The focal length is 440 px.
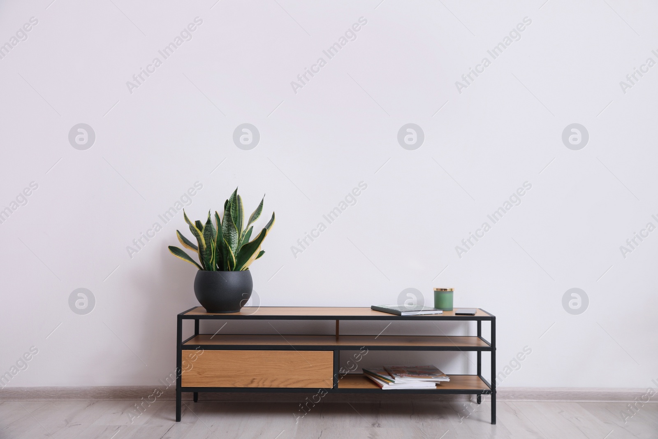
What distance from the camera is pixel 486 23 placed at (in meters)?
2.29

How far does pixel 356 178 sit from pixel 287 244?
49 centimetres

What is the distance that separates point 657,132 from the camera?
88.8 inches

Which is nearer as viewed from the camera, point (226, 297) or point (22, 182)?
point (226, 297)

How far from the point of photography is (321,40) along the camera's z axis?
2289mm

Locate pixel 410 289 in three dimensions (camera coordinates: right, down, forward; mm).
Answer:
(410, 353, 2213)

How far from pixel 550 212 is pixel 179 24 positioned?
7.03 ft

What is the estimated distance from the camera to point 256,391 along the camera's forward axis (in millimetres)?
1881

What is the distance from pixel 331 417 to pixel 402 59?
1.78m

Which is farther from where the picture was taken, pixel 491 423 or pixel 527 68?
pixel 527 68

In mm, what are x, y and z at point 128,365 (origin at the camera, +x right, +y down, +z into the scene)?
(-1005, 732, 2207)

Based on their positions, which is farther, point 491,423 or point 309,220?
point 309,220

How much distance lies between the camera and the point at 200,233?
1936 millimetres

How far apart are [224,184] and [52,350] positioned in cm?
119

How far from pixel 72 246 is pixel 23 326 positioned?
0.46 meters

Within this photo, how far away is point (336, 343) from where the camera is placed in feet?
6.30

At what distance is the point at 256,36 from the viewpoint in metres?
2.29

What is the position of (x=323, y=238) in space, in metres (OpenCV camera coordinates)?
(-0.03, 0.10, 2.23)

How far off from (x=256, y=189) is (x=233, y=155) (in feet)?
0.69

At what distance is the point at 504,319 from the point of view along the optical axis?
2.21 meters

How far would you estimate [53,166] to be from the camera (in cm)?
226
